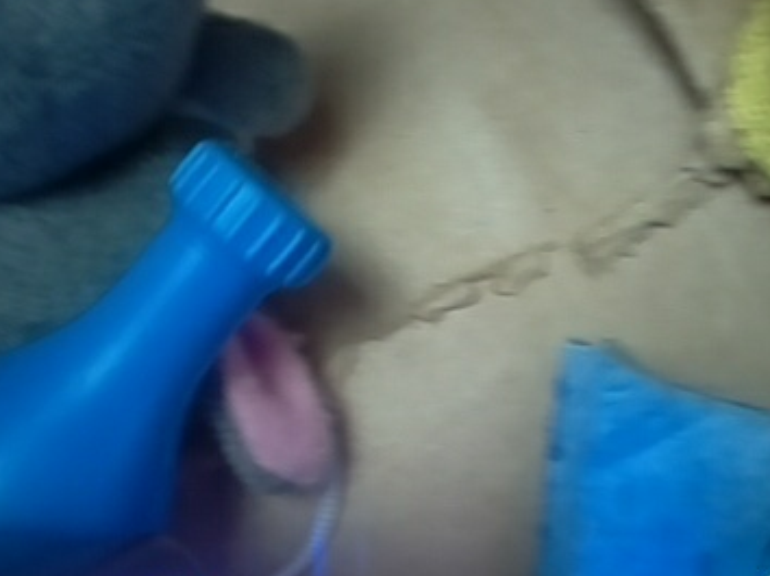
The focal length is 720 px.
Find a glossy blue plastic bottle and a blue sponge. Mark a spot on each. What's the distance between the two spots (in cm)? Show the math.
Glossy blue plastic bottle: at (57, 435), depth ≈ 7.0 cm
Blue sponge: at (673, 483), depth ≈ 7.7 cm
Difference across the image ≈ 6.3 cm
Depth difference = 7.7 - 7.0 = 0.7 cm
Total distance = √(difference across the image² + depth difference²) = √(6.3² + 0.7²) = 6.3 cm
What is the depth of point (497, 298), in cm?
10.1
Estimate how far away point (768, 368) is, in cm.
9.8
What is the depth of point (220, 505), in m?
0.10
